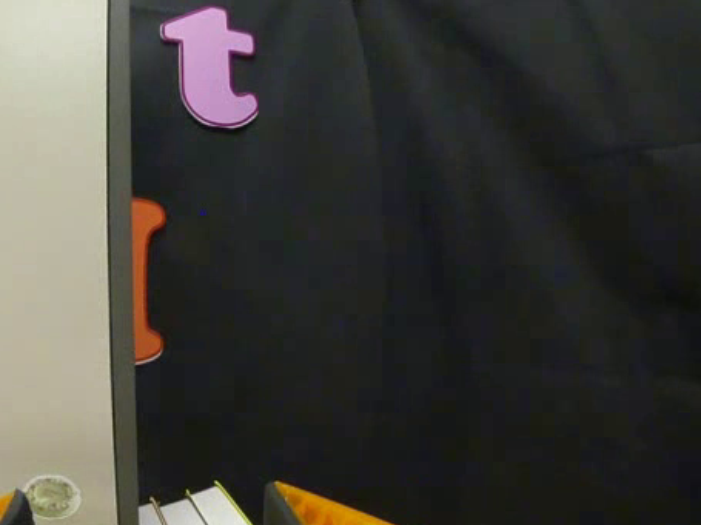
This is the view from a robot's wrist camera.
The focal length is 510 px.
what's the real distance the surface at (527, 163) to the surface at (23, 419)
~88 cm.
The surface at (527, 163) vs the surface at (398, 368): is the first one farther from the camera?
Nope.
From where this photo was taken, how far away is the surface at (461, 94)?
~96 cm.
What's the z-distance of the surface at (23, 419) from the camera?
~26 cm.
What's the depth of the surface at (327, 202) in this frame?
~100 cm.
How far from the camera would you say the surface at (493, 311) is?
~89 cm.
